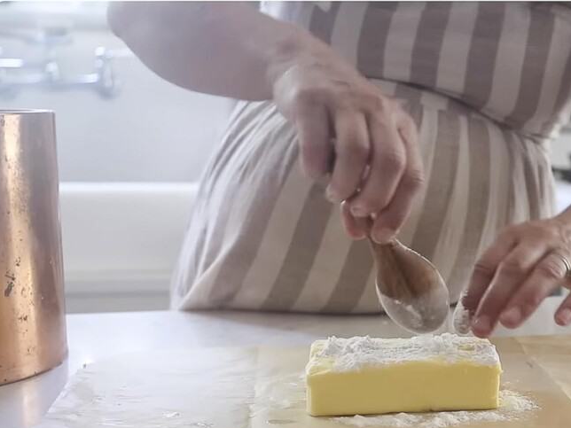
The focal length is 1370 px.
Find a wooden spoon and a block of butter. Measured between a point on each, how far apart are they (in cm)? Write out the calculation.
Wooden spoon: pixel (410, 288), depth ≈ 91.8 cm
Block of butter: pixel (402, 375), depth ≈ 85.2 cm
Gap across the image ≈ 5.3 cm
Depth gap = 91.8 - 85.2 = 6.6 cm
Distance = √(gap across the image² + depth gap²) = √(5.3² + 6.6²) = 8.5 cm
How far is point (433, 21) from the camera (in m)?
1.113
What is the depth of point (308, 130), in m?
0.861
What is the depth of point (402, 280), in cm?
91.6
